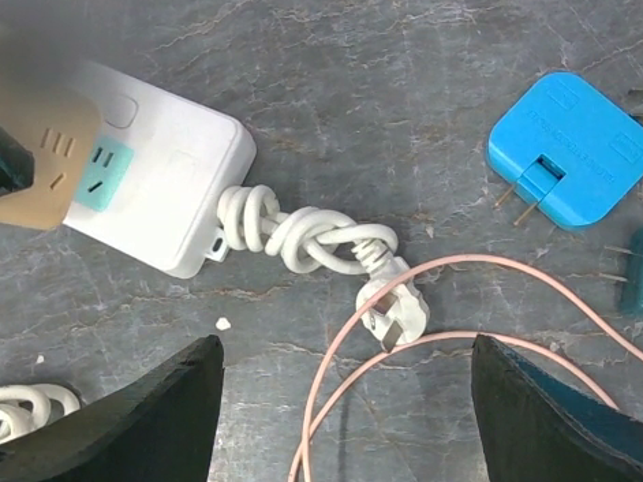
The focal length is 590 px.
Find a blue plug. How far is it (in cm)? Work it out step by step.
Position in the image: (569, 146)
Endpoints: (514, 106), (623, 197)
Apparent size = sqrt((623 - 514)**2 + (197 - 106)**2) = 142 px
Actual size ~ 6.4 cm
Distance = focal length * actual size / apparent size = 590 * 6.4 / 142 = 26.6 cm
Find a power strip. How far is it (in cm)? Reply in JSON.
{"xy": [187, 144], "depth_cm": 27.4}
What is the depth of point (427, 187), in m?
0.289
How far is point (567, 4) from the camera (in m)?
0.295
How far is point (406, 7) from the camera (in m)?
0.305
